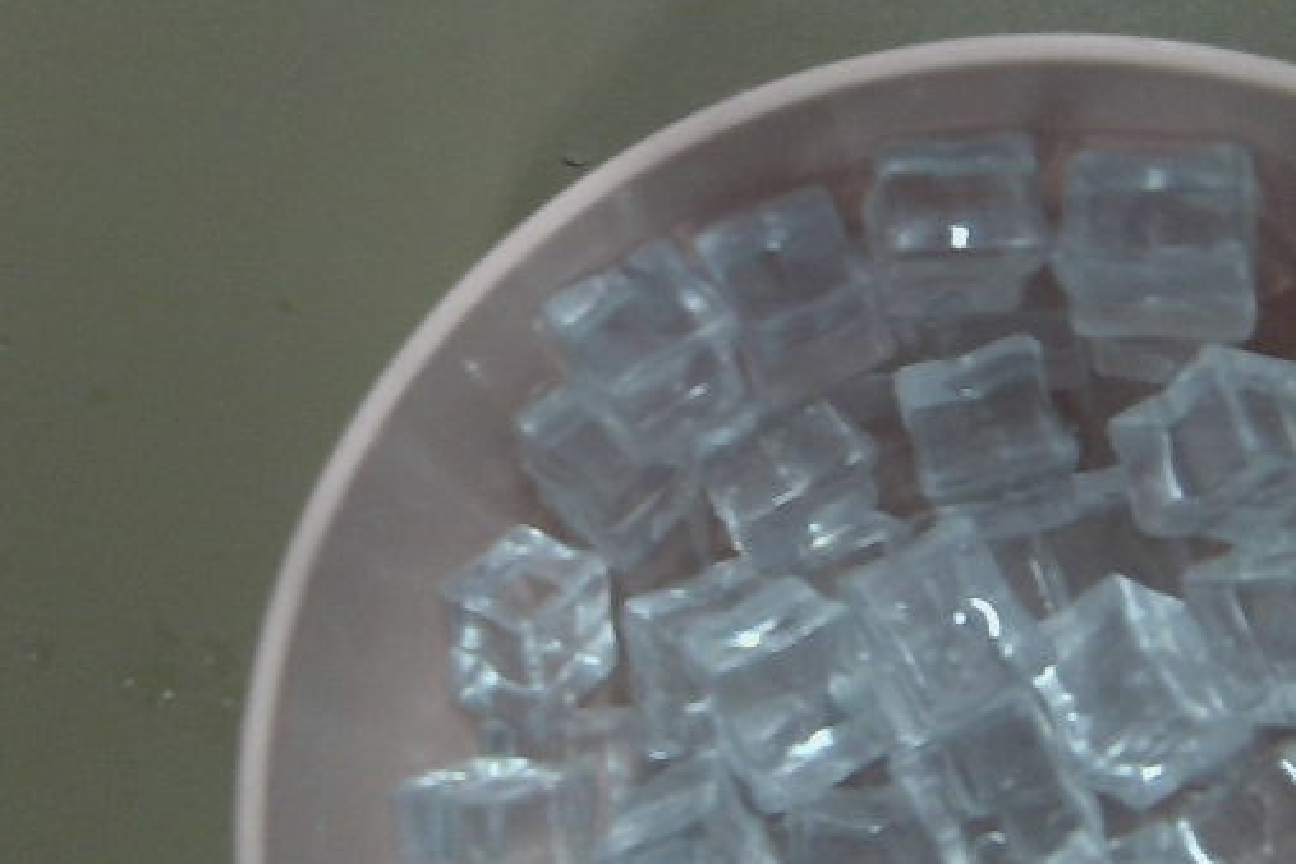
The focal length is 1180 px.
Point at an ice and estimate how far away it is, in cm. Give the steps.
Position in the image: (1225, 453)
Edge pixels: (1187, 367), (1263, 526)
Size in pixels = √((1263 - 1187)² + (526 - 367)²) = 176 px
Physical size ≈ 2.6 cm
Depth = focal length × physical size / size in pixels = 1180 × 2.6 / 176 = 17.4 cm
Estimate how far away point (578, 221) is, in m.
0.151
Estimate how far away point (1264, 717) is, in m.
0.171
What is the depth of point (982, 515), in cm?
17.8
